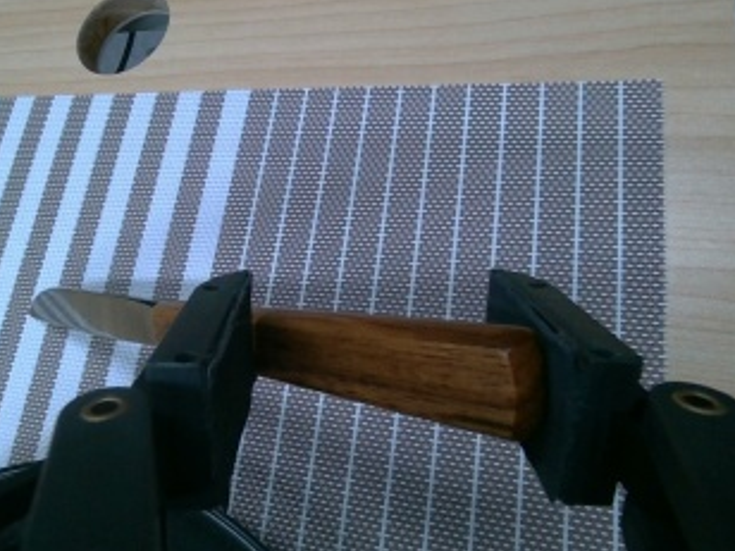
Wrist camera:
(1) Which one is less deep in the scene, the point at x=554, y=320 or the point at x=624, y=301?
A: the point at x=624, y=301
B: the point at x=554, y=320
Solution: B
(2) I need to know which is nearer the camera, the knife at pixel x=337, y=347 or the point at x=318, y=411.
A: the knife at pixel x=337, y=347
B: the point at x=318, y=411
Solution: A
(3) I want to know how far the point at x=554, y=144 is from the camera.
A: 184 millimeters
B: 312 millimeters
Solution: A
(4) Which is more close to camera, the point at x=421, y=537 or the point at x=600, y=34?
A: the point at x=600, y=34
B: the point at x=421, y=537
Solution: B
(5) The point at x=318, y=411 to the point at x=421, y=537, how far?
A: 12 millimeters
B: 24 millimeters
C: 98 millimeters
D: 49 millimeters
Solution: D
